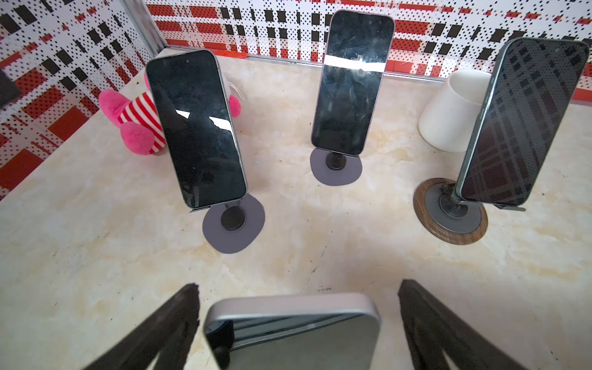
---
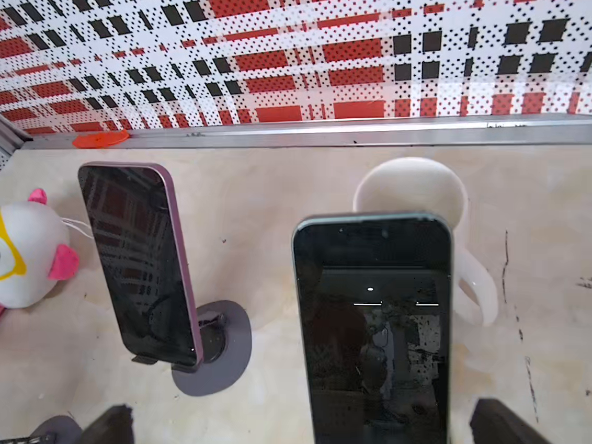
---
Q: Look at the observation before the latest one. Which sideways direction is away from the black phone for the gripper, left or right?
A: left
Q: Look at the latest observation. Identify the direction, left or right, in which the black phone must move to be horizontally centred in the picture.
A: right
